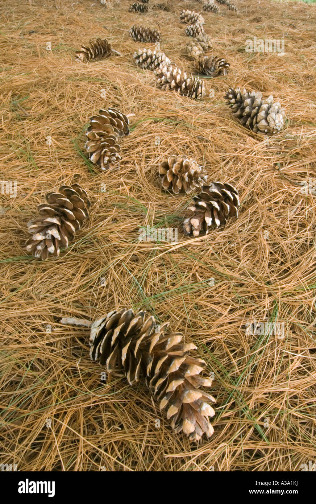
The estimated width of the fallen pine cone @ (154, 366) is 2.4 inches.
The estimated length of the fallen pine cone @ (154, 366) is 5.3 inches.
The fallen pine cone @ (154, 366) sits 12.8 inches from the camera.
